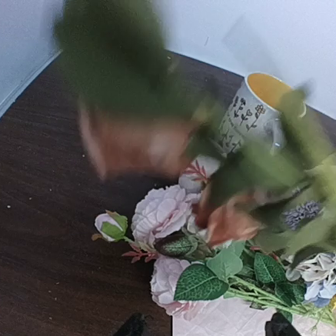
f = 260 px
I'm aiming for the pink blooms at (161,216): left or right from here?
The pink blooms at (161,216)? left.
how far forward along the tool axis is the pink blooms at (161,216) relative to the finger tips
Roughly 13.1 cm.
